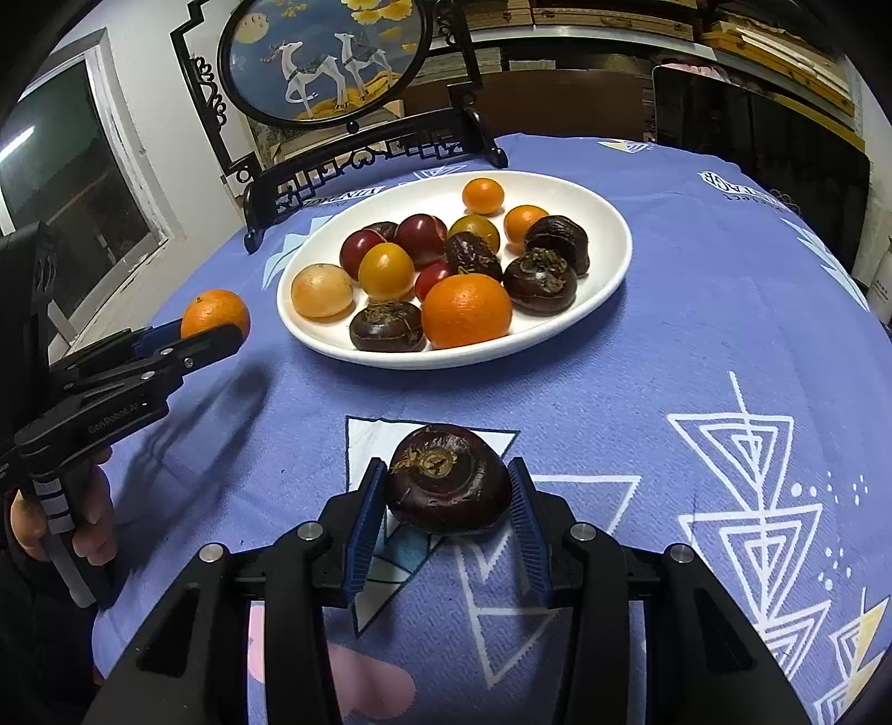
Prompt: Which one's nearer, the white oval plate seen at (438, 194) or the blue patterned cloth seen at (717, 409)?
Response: The blue patterned cloth

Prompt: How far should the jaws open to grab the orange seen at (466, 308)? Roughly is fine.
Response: 4 cm

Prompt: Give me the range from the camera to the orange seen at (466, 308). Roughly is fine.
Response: 15 cm

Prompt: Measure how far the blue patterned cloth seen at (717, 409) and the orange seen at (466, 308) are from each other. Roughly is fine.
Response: 14 cm

